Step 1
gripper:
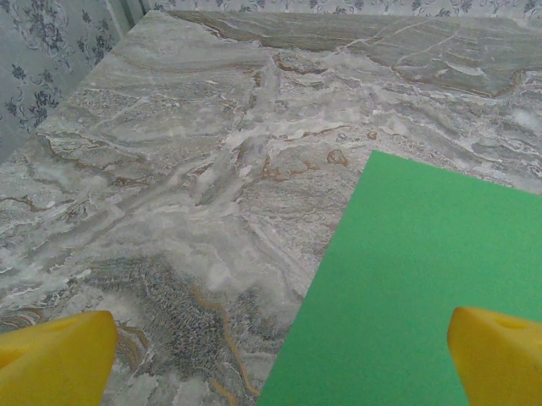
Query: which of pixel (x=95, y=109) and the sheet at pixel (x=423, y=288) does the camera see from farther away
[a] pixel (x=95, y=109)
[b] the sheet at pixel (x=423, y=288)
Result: [a]
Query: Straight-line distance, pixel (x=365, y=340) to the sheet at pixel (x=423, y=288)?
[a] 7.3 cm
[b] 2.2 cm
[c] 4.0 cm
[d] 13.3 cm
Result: [c]
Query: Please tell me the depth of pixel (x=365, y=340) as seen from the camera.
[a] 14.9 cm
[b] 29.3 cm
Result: [a]
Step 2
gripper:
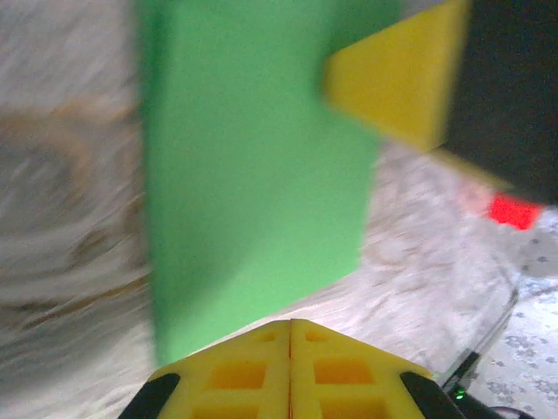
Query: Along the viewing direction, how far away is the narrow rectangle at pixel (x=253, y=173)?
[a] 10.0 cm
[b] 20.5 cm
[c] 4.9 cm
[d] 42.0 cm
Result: [a]
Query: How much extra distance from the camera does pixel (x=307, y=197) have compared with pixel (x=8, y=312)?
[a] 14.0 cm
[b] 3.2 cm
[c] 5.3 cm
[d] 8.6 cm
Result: [c]
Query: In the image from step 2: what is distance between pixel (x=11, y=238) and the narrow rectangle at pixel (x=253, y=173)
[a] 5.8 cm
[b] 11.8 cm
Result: [a]
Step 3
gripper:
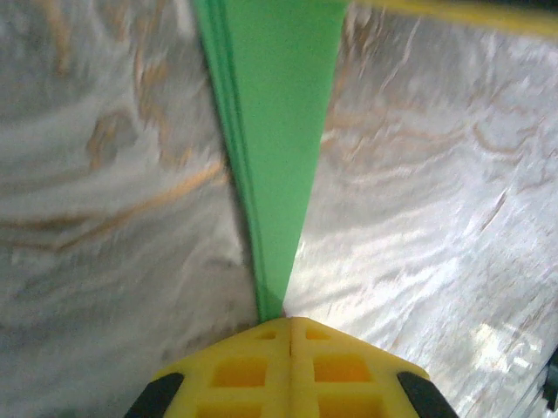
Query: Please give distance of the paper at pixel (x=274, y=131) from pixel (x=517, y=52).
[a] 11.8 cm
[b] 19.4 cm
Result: [a]
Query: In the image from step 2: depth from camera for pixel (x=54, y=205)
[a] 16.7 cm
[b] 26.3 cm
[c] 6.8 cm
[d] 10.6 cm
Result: [c]
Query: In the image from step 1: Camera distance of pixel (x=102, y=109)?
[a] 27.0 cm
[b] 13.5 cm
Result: [a]
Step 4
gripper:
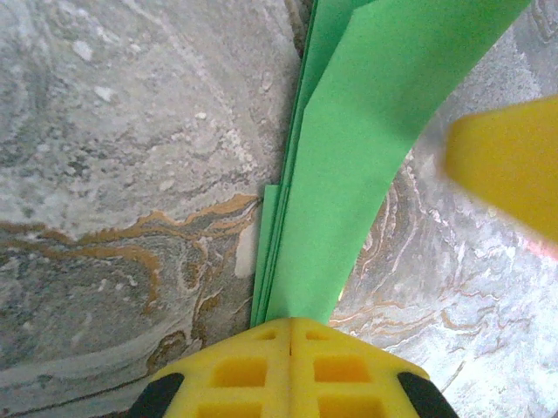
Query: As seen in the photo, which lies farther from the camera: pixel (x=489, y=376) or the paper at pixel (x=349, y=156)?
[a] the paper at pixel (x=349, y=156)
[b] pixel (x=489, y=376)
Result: [b]
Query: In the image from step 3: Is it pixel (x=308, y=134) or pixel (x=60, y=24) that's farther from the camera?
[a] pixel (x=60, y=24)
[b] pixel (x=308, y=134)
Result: [b]
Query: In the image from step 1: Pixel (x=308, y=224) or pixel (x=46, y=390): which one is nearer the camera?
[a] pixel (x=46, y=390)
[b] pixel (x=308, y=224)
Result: [a]
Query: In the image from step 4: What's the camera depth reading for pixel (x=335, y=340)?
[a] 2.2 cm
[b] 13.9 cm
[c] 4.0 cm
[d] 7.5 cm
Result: [d]
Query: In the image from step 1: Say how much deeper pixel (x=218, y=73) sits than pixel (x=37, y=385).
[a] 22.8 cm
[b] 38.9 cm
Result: [a]
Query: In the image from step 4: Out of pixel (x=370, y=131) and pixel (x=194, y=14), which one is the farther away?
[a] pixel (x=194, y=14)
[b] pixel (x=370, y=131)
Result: [b]
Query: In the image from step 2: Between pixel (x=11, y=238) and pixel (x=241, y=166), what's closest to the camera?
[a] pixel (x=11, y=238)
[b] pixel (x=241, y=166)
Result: [a]
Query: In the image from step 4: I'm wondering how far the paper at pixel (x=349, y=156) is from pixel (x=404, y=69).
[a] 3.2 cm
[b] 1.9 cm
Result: [a]
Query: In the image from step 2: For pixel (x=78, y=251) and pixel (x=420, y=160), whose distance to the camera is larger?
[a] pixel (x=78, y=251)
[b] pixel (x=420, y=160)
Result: [b]
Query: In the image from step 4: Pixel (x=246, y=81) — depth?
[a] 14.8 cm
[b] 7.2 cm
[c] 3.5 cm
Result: [b]
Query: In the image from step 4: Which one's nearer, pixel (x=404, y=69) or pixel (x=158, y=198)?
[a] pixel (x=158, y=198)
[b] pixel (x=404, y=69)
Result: [a]
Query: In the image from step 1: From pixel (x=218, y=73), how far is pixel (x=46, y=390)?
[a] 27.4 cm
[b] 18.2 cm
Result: [a]
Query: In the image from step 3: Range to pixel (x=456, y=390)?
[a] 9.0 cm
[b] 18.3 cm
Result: [b]
